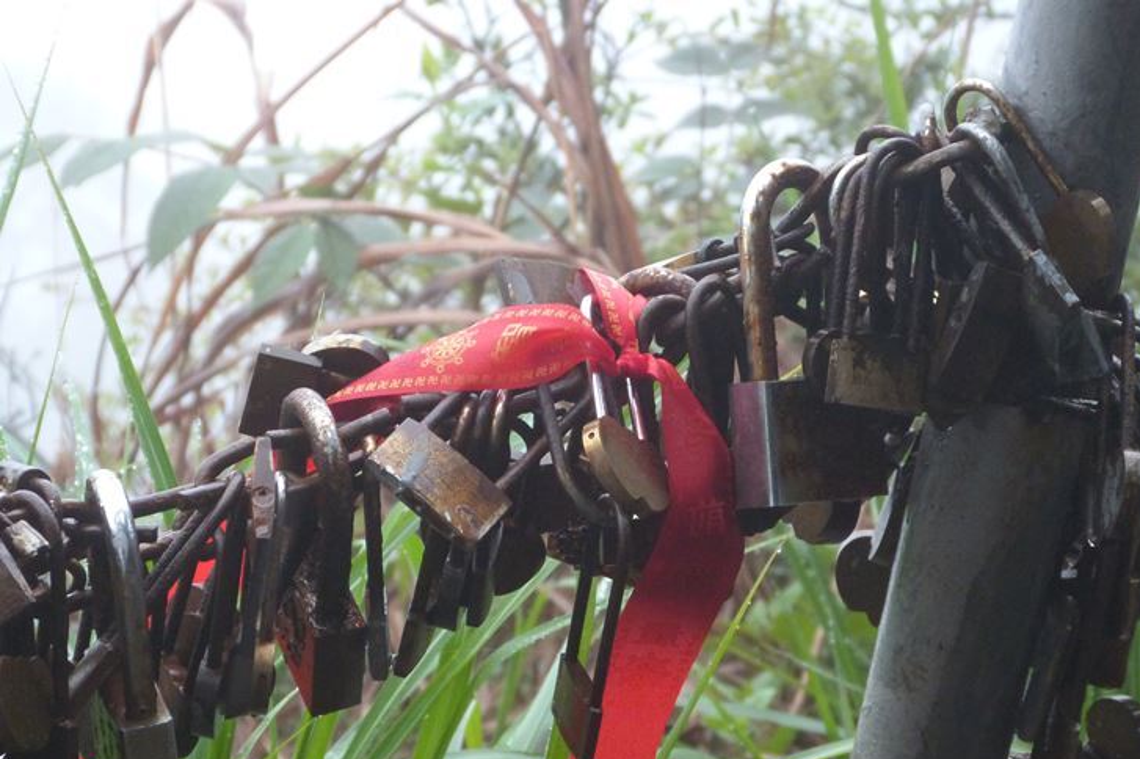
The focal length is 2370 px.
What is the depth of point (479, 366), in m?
0.586
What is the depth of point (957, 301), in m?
0.601
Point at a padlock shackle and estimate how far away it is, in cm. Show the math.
Pixel: (124, 590)
Edge pixels: (102, 468), (146, 715)
Size in the image = sqrt((146 - 102)**2 + (715 - 468)**2) = 251 px
Actual size ~ 5.6 cm
Distance from the camera = focal length * actual size / size in the image = 2370 * 5.6 / 251 = 52.9 cm
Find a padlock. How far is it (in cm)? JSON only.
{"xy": [134, 687], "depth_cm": 52.8}
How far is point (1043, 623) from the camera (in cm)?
68.2
